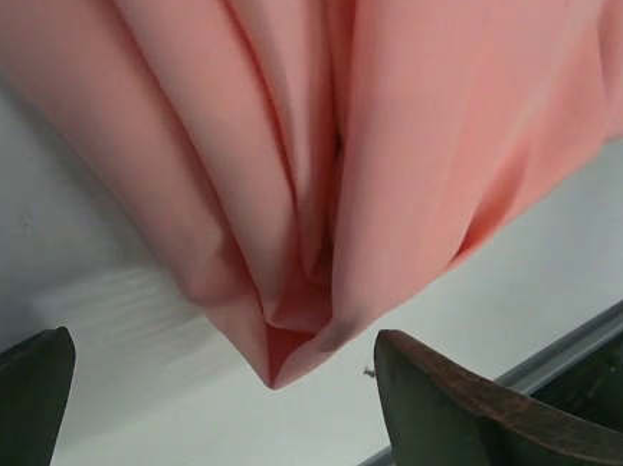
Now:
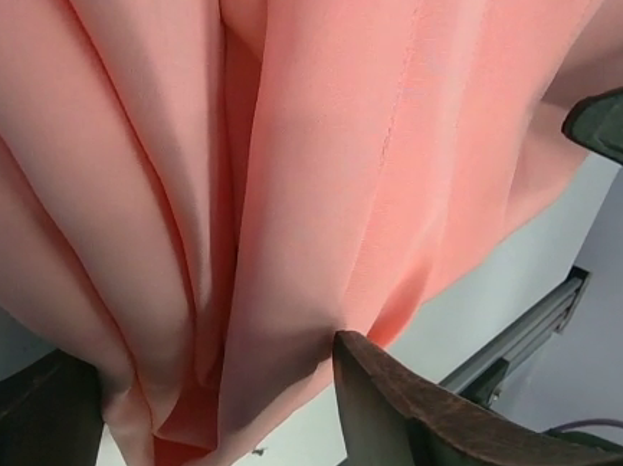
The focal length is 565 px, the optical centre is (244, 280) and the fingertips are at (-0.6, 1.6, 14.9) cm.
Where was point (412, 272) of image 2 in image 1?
[511, 158]
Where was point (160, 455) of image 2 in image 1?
[273, 342]
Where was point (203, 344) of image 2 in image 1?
[308, 235]
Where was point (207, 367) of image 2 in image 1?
[313, 257]
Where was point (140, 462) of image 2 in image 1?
[254, 350]
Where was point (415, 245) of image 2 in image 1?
[512, 135]
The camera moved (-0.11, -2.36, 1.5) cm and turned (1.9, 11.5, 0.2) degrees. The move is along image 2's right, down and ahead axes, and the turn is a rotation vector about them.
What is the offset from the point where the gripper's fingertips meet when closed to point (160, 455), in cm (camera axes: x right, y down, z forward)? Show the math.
Same point in image 1: (273, 342)
Lens distortion: small
Without the rotation = (273, 342) rotated by (-1.9, -11.5, -0.2) degrees = (159, 362)
Parallax in y = 362 - 455 = -93 px
Pixels from centre = 362 - 280 = 82 px
Depth = (focal length * move down - pixels from centre * move ahead) / parallax = (565 * (-2.36) - 82 * 1.5) / (-93) = (-1333.4 - 123) / (-93) = -1456.4 / (-93) = 15.7 cm
Right of the camera = (x - centre x) * depth / focal length = (160 - 244) * 15.7 / 565 = -2.3 cm
Down from the camera = (y - centre y) * depth / focal length = (455 - 280) * 15.7 / 565 = 4.9 cm
From the fingertips = (right, down, depth) - fingertips = (-2.3, 4.9, 15.7) - (-0.6, 1.6, 14.9) = (-1.7, 3.3, 0.8) cm
Is that point where the fingertips would close? no
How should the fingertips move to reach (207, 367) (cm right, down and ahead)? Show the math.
Same point in image 1: (313, 257)
Lens distortion: small
Without the rotation = (313, 257) rotated by (-1.9, -11.5, -0.2) degrees = (199, 276)
Parallax in y = 276 - 367 = -91 px
Pixels from centre = 276 - 280 = -4 px
Depth = (focal length * move down - pixels from centre * move ahead) / parallax = (565 * (-2.36) - (-4) * 1.5) / (-91) = (-1333.4 - (-6)) / (-91) = -1327.4 / (-91) = 14.6 cm
Right of the camera = (x - centre x) * depth / focal length = (207 - 244) * 14.6 / 565 = -1.0 cm
Down from the camera = (y - centre y) * depth / focal length = (367 - 280) * 14.6 / 565 = 2.2 cm
From the fingertips = (right, down, depth) - fingertips = (-1.0, 2.2, 14.6) - (-0.6, 1.6, 14.9) = (-0.4, 0.6, -0.3) cm
Is that point where the fingertips would close? yes
